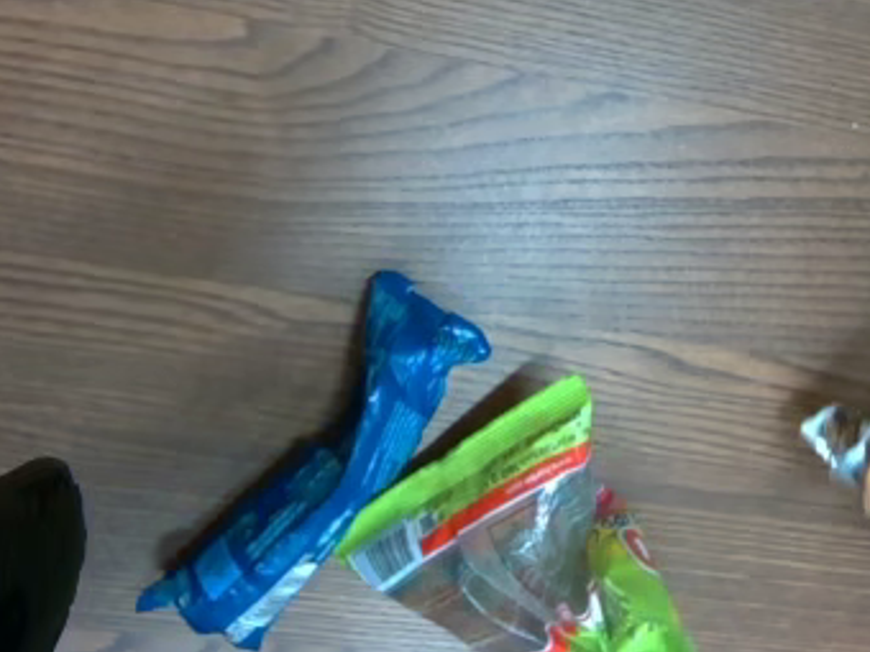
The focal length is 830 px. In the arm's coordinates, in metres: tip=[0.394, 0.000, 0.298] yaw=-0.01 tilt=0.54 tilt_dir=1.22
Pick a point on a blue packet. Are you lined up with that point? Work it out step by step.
Blue packet: at (239, 579)
Going straight down, the gripper lands at: (385, 320)
Gap right in the picture ≈ -0.059 m
Gap up in the picture ≈ -0.106 m
Picture right, in the arm's axes = (cos(yaw), sin(yaw)) = (cos(-0.01), sin(-0.01)) = (1.000, -0.010)
Picture up, in the arm's axes = (-sin(yaw), cos(yaw)) = (0.010, 1.000)
Move = gap right × picture right + gap up × picture up = -0.059 × (1.000, -0.010) + (-0.106) × (0.010, 1.000) = (-0.060, -0.105) m
New position = tip + move = (0.394, 0.000) + (-0.060, -0.105) = (0.334, -0.105) m
Length of the move = √((-0.060)² + (-0.105)²) = 0.121 m
Lined up (within 0.02 m)? 0.121 ≥ 0.02, so no
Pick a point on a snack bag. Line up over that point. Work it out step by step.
Snack bag: at (495, 543)
Going straight down, the gripper lands at: (385, 320)
Gap right in the picture ≈ 0.045 m
Gap up in the picture ≈ -0.091 m
Picture right, in the arm's axes = (cos(yaw), sin(yaw)) = (cos(-0.01), sin(-0.01)) = (1.000, -0.010)
Picture up, in the arm's axes = (-sin(yaw), cos(yaw)) = (0.010, 1.000)
Move = gap right × picture right + gap up × picture up = 0.045 × (1.000, -0.010) + (-0.091) × (0.010, 1.000) = (0.044, -0.091) m
New position = tip + move = (0.394, 0.000) + (0.044, -0.091) = (0.438, -0.091) m
Length of the move = √(0.044² + (-0.091)²) = 0.101 m
Lined up to begin with (within 0.02 m)? 0.101 ≥ 0.02, so no
